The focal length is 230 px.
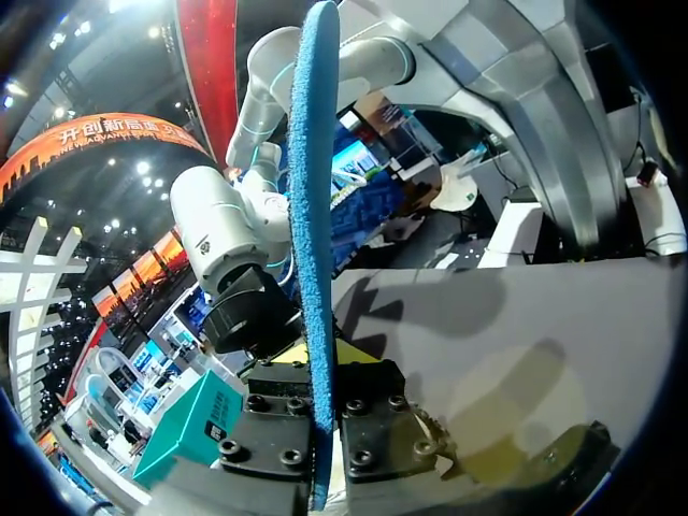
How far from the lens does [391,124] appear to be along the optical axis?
448.2cm

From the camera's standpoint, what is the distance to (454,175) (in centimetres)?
177.6

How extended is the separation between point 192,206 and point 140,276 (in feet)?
22.823

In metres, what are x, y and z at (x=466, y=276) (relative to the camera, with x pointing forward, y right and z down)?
(0.367, 0.240, 0.038)

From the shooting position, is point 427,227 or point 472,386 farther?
point 427,227

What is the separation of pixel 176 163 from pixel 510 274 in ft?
20.762

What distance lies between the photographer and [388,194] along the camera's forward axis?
9.376ft

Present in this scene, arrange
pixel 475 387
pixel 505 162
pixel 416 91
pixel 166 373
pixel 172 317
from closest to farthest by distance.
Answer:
1. pixel 475 387
2. pixel 416 91
3. pixel 505 162
4. pixel 166 373
5. pixel 172 317

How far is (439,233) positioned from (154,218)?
6.728 m

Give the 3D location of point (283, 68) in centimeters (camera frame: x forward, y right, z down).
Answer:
(25.0, -7.8, -28.3)

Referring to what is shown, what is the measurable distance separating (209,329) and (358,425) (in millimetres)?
154

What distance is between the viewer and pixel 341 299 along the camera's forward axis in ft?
2.445

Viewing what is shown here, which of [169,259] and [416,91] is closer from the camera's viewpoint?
[416,91]

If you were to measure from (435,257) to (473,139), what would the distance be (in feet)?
4.274

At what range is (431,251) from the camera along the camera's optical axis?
2.222 metres

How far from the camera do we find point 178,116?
144.83 inches

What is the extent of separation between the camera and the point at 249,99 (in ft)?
1.086

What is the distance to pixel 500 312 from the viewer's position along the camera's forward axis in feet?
0.807

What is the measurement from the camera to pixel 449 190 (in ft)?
5.964

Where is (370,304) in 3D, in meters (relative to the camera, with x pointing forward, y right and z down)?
(0.567, 0.090, 0.124)

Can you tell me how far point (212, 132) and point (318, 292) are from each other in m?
6.076

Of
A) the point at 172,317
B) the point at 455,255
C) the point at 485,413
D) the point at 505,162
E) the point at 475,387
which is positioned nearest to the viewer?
the point at 485,413

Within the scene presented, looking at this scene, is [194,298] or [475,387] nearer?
[475,387]
